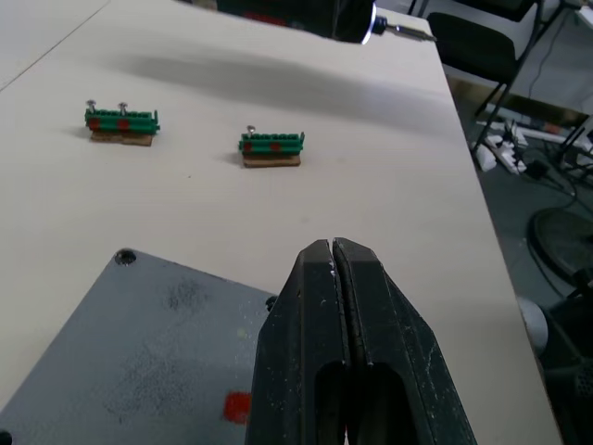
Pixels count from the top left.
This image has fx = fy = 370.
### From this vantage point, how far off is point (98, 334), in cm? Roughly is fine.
approximately 12 cm

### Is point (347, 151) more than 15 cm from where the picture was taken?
yes

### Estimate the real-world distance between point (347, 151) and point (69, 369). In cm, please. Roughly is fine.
approximately 25 cm

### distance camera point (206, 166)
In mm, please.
approximately 272 mm

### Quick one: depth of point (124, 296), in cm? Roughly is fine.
approximately 13 cm

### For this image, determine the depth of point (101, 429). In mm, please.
approximately 103 mm

